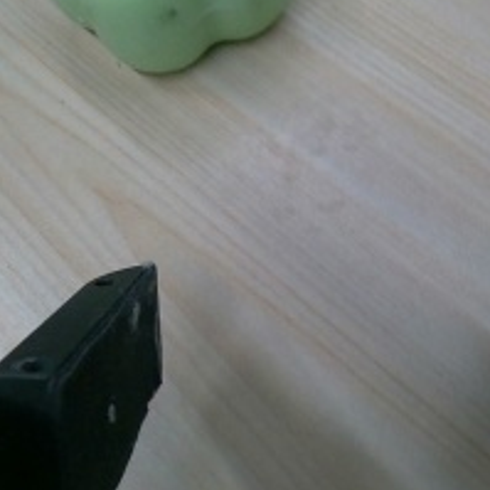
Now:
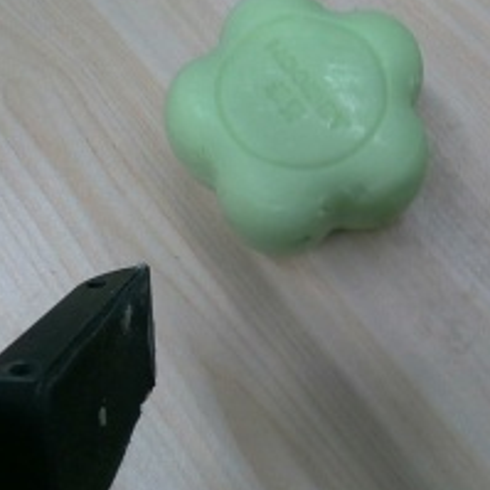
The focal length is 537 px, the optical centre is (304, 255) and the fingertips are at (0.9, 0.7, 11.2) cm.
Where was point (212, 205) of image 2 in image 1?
[99, 52]
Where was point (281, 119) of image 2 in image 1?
out of view
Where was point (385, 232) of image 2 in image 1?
[269, 41]
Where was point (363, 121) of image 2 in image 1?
out of view
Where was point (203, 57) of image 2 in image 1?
out of view
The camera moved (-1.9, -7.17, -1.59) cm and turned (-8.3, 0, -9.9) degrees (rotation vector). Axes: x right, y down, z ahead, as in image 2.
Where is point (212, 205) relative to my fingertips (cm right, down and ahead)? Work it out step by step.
Match in image 1: (99, 52)
Lens distortion: small
Without the rotation = (99, 52) rotated by (8.3, 0, 9.9) degrees = (132, -78)
Parallax in y = -78 - 205 = -283 px
Pixels from centre = -78 - 255 = -333 px
Depth = (focal length · move down - pixels from centre · move ahead) / parallax = (537 · (-7.17) - (-333) · (-1.59)) / (-283) = (-3850.29 - 529.47) / (-283) = -4379.76 / (-283) = 15.5 cm
Right of the camera = (x - centre x) · depth / focal length = (212 - 304) · 15.5 / 537 = -2.7 cm
Down from the camera = (y - centre y) · depth / focal length = (205 - 255) · 15.5 / 537 = -1.4 cm
Offset = (right, down, depth) - fingertips = (-2.7, -1.4, 15.5) - (0.9, 0.7, 11.2) = (-3.6, -2.1, 4.3) cm
If I closed now, would that point be between the fingertips? no
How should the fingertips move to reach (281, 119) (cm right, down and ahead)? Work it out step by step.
Match in image 1: out of view, so can't triangulate
Depth by eye ≈ 12.1 cm
Right of the camera = (x - centre x) · depth / focal length = (281 - 304) · 12.1 / 537 = -0.5 cm
Down from the camera = (y - centre y) · depth / focal length = (119 - 255) · 12.1 / 537 = -3.1 cm
Offset = (right, down, depth) - fingertips = (-0.5, -3.1, 12.1) - (0.9, 0.7, 11.2) = (-1.4, -3.8, 0.9) cm
If I closed now, would that point be between the fingertips? no
